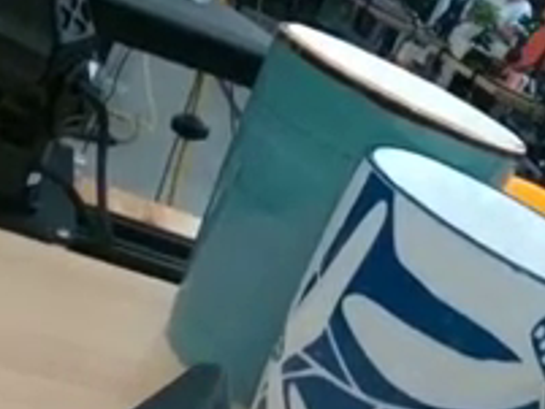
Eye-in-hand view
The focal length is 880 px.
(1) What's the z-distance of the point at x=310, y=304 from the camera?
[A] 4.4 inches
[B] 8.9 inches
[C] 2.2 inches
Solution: [B]
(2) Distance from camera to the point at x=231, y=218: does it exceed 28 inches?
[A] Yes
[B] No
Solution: [B]
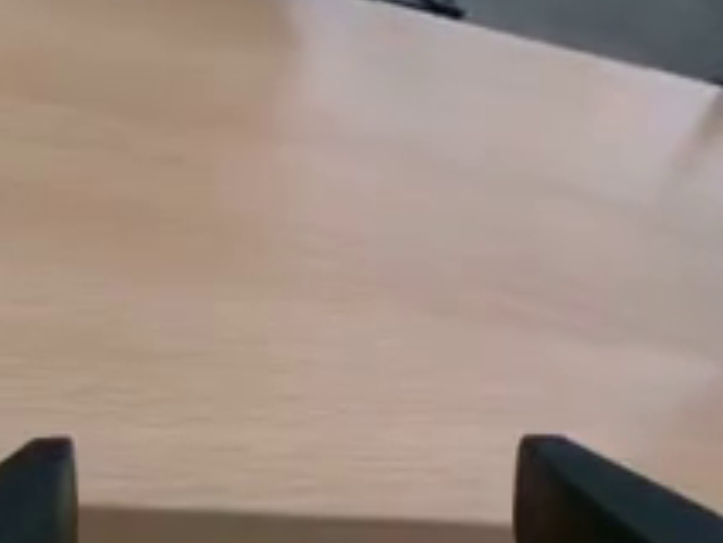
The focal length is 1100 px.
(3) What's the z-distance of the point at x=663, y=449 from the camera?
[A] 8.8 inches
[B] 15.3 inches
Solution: [A]
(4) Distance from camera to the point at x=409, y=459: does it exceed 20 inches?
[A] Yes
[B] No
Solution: [B]
